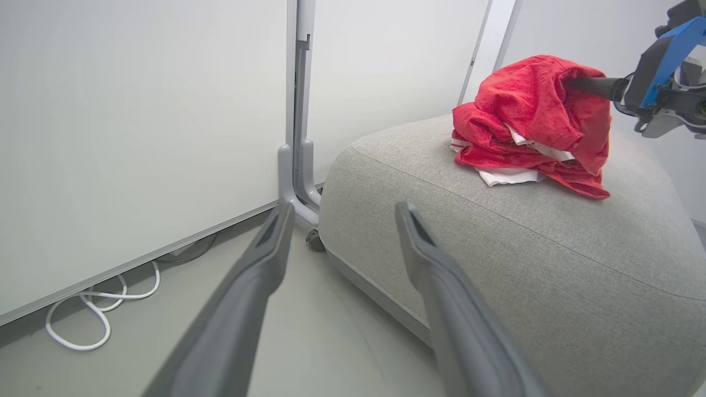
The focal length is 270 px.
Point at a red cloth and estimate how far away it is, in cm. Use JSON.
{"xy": [555, 114], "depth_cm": 32.3}
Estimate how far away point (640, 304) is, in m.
0.26
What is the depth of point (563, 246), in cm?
29.9
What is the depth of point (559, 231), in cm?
30.9
